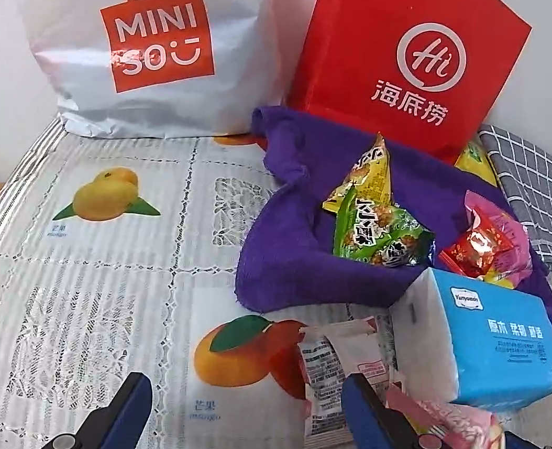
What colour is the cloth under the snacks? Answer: The cloth is purple.
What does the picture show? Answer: It shows a gripper over a table with shopping bags, snack packets, a cloth and a box.
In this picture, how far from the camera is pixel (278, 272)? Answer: approx. 192 mm
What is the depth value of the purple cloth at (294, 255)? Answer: approx. 193 mm
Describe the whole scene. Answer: A table with a fruit-print cover holds two shopping bags at the back, one white and one red. Several colourful snack packets lie on and around a purple cloth, with a blue and white box on the right. Dark gripper fingers reach in from the bottom edge.
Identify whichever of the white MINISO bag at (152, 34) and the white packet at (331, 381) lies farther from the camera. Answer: the white MINISO bag
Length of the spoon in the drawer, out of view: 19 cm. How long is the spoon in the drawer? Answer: The spoon in the drawer is 19 cm long.
